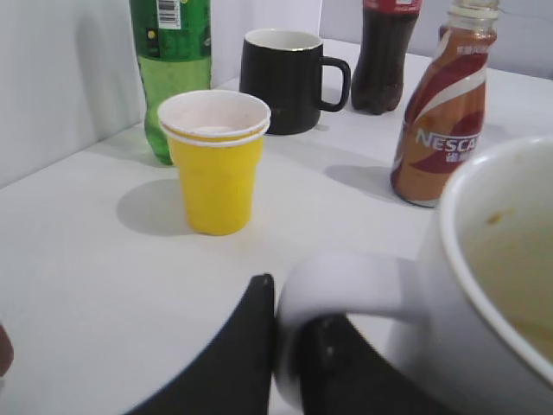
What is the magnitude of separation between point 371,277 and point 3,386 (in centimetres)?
19.9

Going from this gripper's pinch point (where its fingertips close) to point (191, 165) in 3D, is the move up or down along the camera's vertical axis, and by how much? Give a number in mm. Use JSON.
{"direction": "up", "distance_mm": 49}

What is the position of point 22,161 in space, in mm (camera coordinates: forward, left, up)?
(343, 203, 25)

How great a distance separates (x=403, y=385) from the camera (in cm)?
6.9

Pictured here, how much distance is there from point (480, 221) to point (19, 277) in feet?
0.844

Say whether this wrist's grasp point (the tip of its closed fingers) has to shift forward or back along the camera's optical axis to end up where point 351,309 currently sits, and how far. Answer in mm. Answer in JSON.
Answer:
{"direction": "back", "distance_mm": 34}

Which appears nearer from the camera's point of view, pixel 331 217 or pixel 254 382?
pixel 254 382

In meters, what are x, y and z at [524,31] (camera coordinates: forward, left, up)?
(0.683, -0.394, 0.257)

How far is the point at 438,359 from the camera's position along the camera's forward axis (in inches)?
3.30

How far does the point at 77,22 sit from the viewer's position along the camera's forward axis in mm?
347

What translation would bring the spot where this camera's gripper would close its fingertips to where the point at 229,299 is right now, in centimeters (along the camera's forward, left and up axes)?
(13.0, 3.0, -3.1)

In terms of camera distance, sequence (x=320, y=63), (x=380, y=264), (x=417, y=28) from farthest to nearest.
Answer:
1. (x=417, y=28)
2. (x=320, y=63)
3. (x=380, y=264)

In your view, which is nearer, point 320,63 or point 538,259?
point 538,259

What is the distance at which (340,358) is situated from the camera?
7.7 centimetres

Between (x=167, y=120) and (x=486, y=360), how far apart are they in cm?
22.5

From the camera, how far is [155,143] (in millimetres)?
366

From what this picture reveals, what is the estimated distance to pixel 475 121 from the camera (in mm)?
304

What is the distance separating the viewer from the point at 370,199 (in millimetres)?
351

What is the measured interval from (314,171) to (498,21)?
1.692ft

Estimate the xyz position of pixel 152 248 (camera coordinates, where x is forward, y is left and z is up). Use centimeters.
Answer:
(28.5, 8.3, -3.7)

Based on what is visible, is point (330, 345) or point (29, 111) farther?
point (29, 111)

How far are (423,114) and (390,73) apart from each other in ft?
0.628

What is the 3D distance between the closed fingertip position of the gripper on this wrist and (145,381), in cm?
12.3

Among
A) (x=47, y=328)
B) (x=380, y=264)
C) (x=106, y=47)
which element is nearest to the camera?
(x=380, y=264)

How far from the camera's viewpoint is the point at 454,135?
0.307 meters

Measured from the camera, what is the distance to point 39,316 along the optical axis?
9.25 inches

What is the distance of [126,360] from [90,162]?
0.211 m
